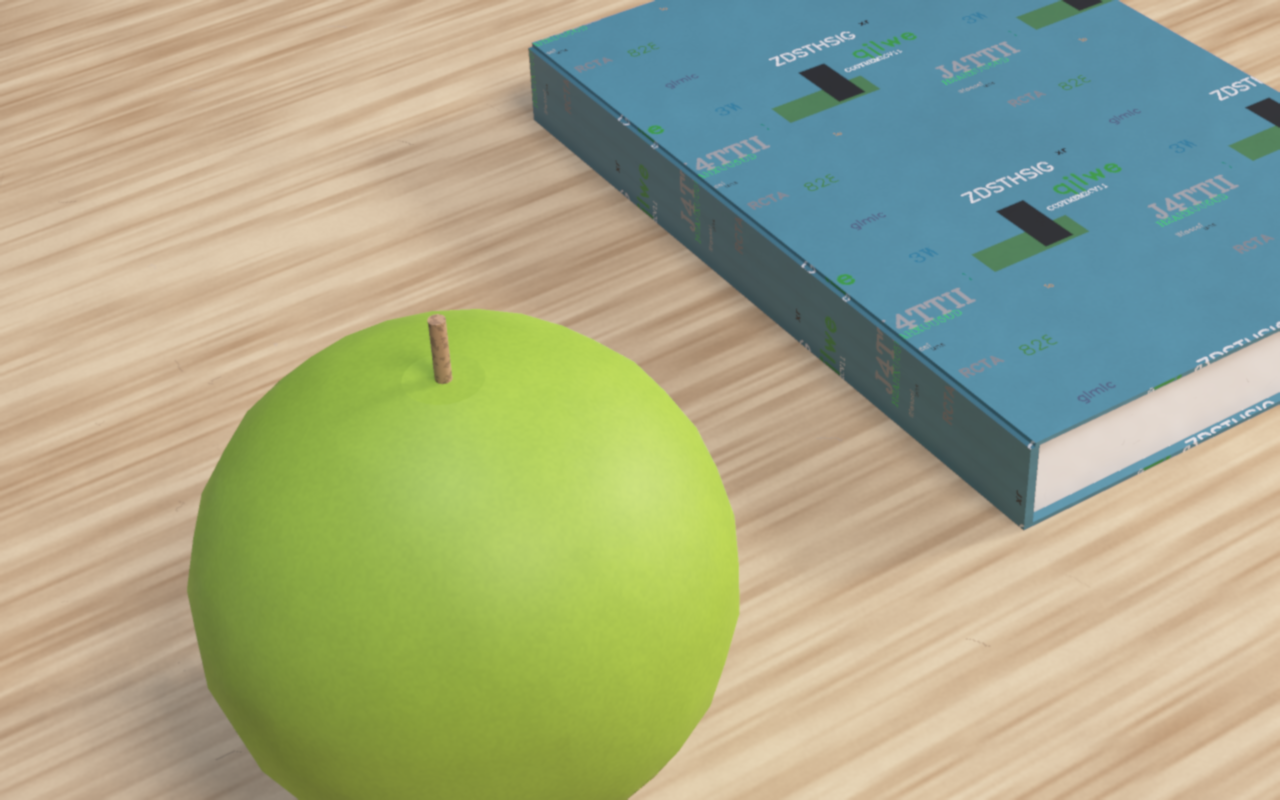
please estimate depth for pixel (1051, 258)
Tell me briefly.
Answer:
The distance between the lens and pixel (1051, 258) is 427 mm.
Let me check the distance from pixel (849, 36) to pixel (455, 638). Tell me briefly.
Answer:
Going straight from pixel (849, 36) to pixel (455, 638) covers 239 mm.
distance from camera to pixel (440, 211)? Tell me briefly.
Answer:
Pixel (440, 211) sits 483 mm from the camera.
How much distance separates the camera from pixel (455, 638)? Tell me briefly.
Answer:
From the viewpoint of this photo, pixel (455, 638) is 297 mm away.
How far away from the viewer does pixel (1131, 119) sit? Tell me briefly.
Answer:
The camera is separated from pixel (1131, 119) by 464 mm.
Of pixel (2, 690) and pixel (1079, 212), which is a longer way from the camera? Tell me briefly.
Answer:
Of the pair pixel (2, 690) and pixel (1079, 212), the one farther out is pixel (1079, 212).
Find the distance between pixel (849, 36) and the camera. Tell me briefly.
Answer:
The z-distance from the camera to pixel (849, 36) is 496 mm.
